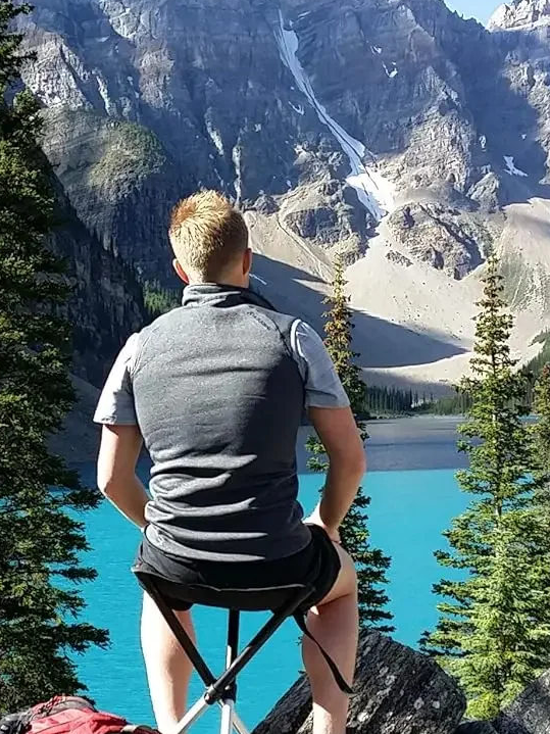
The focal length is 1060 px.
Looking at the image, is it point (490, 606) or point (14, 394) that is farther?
point (490, 606)

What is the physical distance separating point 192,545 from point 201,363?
97 cm

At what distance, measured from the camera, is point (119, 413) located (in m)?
6.02

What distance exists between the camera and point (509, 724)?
957 centimetres

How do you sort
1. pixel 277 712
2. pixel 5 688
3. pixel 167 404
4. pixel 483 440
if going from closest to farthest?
pixel 167 404, pixel 277 712, pixel 5 688, pixel 483 440

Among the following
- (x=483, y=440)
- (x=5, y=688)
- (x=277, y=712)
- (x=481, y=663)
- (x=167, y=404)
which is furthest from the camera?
(x=483, y=440)

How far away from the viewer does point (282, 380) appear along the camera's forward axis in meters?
5.48

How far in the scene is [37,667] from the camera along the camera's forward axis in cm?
1901

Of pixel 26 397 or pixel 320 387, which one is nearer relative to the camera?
pixel 320 387

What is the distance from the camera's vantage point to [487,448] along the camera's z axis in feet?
105

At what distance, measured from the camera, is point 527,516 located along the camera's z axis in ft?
98.9

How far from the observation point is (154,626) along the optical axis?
6238 millimetres

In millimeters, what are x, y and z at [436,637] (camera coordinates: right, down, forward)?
(4620, 7776, 30604)

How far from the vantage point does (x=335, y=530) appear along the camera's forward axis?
615 cm

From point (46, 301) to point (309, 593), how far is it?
52.6ft

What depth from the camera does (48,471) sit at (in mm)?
19942

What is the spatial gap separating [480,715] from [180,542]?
2268cm

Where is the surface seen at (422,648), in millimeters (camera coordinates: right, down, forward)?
(4693, 8965, 33863)

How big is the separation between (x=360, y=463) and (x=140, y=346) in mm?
1406

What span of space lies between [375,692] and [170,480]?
158 inches

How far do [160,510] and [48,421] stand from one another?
14785mm

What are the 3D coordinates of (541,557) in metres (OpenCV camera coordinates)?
(7.37, 5.30, 29.64)
